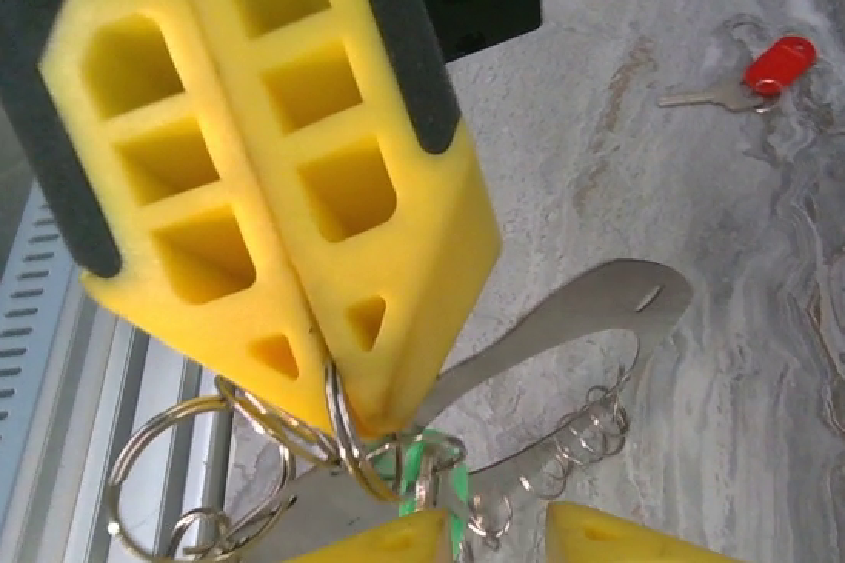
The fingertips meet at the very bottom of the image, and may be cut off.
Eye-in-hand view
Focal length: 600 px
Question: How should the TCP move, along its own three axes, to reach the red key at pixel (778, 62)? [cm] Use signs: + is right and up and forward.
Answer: 15.0, 5.5, 26.8

